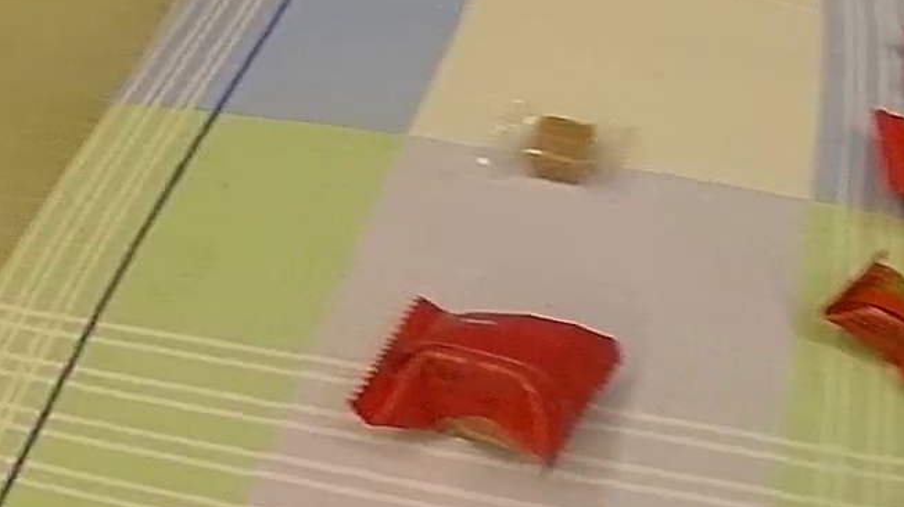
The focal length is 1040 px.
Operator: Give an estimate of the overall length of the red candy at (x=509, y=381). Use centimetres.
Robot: 6.0 cm
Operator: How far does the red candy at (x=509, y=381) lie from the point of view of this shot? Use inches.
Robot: 10.9 in
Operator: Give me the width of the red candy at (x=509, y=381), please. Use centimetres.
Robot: 3.6 cm
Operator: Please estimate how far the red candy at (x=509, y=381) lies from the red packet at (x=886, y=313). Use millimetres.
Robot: 123 mm
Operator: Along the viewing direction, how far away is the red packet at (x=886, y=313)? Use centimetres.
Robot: 31.5 cm
